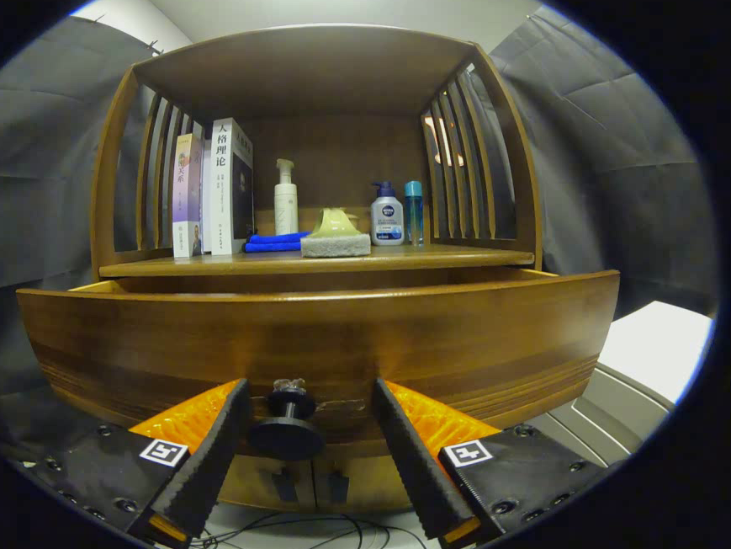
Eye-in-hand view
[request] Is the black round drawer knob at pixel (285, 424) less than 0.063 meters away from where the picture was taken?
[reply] nope
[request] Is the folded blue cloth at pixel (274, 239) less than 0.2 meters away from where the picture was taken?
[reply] nope
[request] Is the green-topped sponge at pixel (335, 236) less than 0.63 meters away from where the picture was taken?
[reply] yep
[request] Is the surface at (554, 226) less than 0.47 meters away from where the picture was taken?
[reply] nope
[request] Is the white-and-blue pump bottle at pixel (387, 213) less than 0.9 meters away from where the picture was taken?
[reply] yep
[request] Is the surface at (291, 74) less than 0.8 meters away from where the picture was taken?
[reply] yep
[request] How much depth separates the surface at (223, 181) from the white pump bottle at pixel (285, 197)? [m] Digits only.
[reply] 0.109
